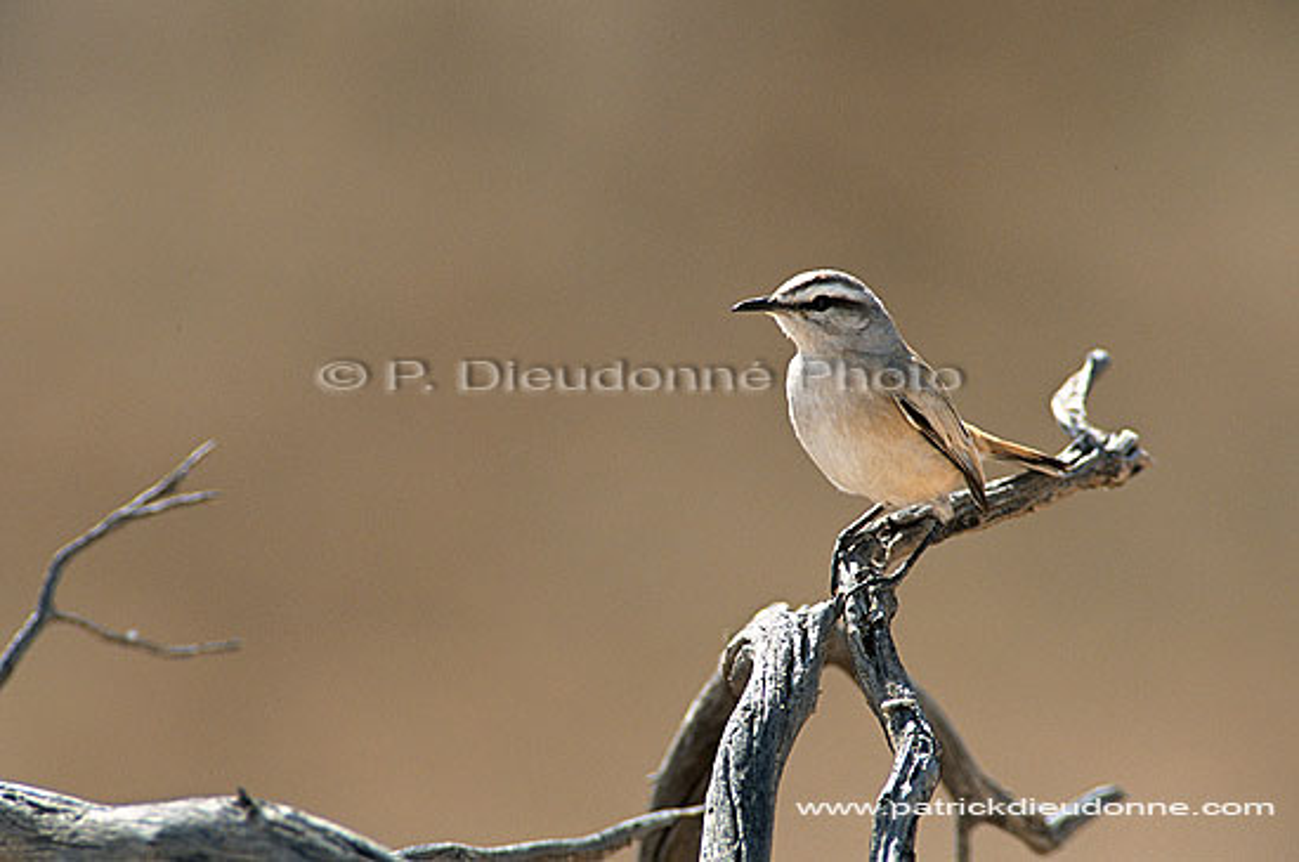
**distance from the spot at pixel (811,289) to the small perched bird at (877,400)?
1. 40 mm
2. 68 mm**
1

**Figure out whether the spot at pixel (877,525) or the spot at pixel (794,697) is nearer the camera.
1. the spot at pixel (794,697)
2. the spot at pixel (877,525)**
1

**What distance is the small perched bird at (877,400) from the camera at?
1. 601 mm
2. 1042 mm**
1

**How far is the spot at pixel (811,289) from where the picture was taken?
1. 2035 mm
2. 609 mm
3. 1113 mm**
2

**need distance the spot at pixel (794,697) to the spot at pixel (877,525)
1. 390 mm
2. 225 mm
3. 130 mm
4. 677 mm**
3

